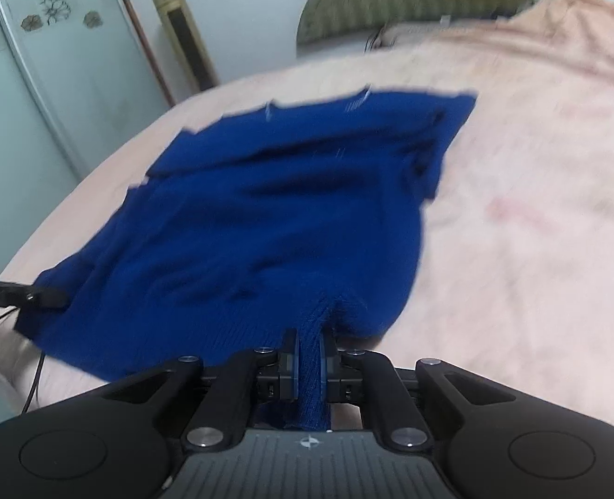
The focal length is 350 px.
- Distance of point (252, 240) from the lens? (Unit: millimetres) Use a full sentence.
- Point (252, 240) lies at roughly 272 millimeters from the camera.
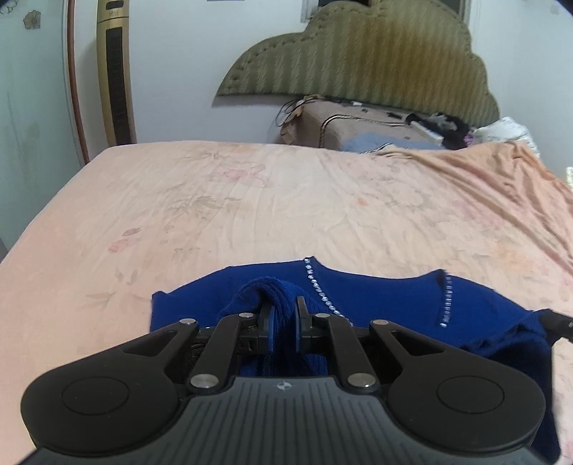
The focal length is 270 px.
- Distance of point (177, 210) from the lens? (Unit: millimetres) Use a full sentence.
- Point (177, 210) lies at roughly 351 millimeters from the camera.
